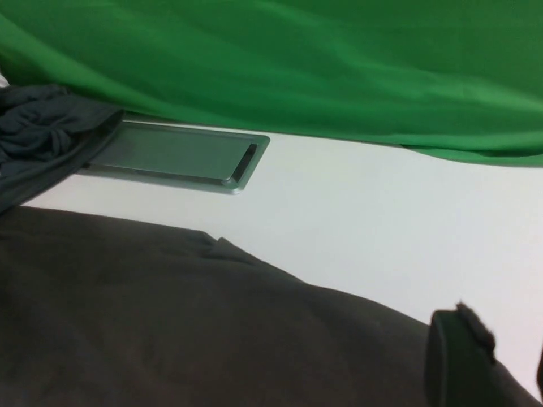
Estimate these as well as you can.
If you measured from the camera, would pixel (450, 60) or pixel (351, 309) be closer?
Pixel (351, 309).

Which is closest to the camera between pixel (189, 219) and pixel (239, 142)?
Pixel (189, 219).

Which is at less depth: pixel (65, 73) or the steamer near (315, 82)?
This photo doesn't show any steamer.

